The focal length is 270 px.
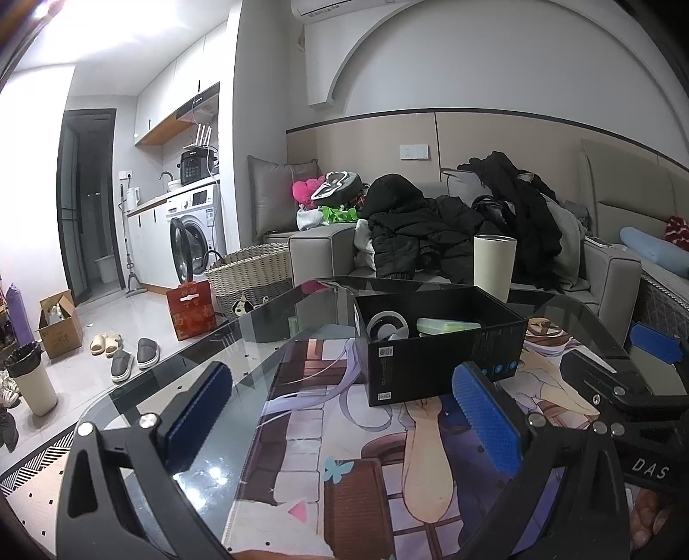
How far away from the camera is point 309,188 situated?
1.369 m

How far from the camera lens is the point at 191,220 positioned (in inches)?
55.70

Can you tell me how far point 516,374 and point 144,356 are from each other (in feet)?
4.521

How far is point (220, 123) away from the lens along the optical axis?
1.193m

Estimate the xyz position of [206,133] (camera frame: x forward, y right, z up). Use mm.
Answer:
(1507, -998, 1116)

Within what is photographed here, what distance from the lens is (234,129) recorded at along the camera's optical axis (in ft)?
3.931

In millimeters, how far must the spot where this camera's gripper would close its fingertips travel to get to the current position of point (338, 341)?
233

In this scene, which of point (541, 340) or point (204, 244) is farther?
point (204, 244)

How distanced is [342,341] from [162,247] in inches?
84.36

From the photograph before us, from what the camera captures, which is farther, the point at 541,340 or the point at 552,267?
the point at 552,267

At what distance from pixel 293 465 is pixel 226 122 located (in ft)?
5.215

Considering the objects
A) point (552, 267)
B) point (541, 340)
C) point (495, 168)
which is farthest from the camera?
point (495, 168)

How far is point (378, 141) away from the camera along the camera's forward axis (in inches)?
55.10

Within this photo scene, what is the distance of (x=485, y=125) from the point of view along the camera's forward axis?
3.656ft

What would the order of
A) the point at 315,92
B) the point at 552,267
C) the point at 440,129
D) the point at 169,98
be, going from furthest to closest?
1. the point at 169,98
2. the point at 315,92
3. the point at 440,129
4. the point at 552,267

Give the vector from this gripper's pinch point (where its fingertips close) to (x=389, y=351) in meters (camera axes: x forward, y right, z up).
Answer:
(0.085, 0.039, -0.020)

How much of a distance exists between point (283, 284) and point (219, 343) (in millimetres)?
812

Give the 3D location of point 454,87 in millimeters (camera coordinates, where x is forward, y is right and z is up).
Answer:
(1120, 651, 1164)

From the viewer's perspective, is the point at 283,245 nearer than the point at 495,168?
No

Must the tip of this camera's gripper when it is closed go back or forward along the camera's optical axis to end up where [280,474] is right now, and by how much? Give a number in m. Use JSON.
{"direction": "forward", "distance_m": 0.029}

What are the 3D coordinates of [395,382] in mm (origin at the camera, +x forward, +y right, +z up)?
(227, 48, -87)

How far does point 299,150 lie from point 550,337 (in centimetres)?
176.3

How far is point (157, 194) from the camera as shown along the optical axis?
2299mm

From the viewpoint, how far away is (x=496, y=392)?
0.077 metres

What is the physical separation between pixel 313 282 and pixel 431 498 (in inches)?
22.60

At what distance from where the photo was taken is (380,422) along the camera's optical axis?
21.3cm

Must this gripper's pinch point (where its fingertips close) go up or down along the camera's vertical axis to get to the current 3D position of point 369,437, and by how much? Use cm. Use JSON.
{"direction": "down", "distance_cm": 9.2}
